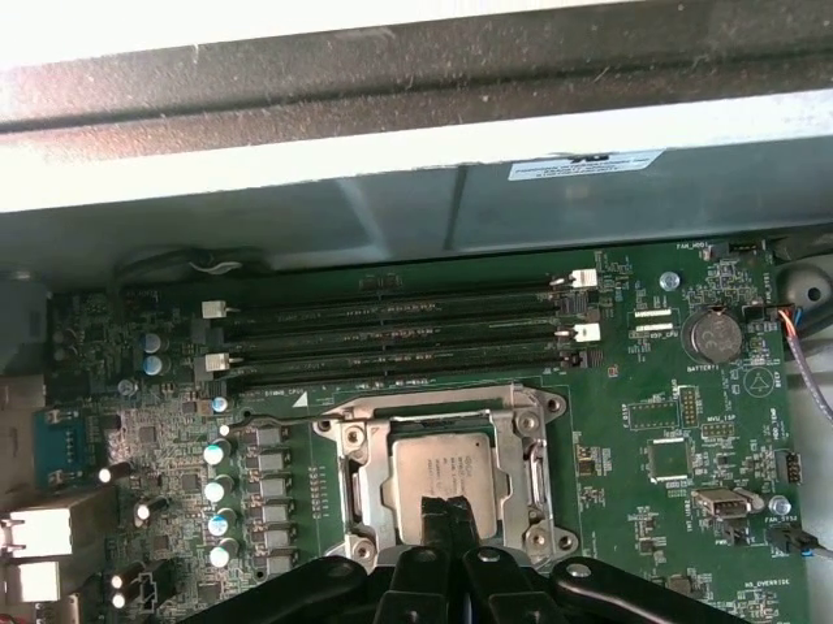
Which border of the frame, left or right, lies nearest the coin battery at (713, 338)?
right
If this photo were rotated 360 degrees, which side would the green motherboard at (663, 442) be on, left or right?
right
